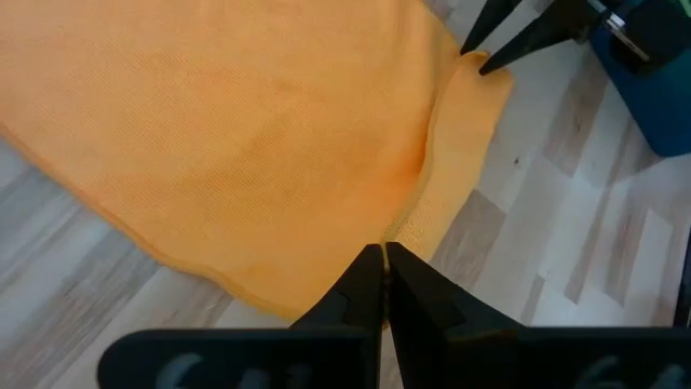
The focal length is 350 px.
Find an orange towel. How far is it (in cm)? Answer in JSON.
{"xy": [265, 129], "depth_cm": 23.7}
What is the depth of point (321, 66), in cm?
26.4
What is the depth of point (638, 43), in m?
0.220
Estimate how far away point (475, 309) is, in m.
0.064
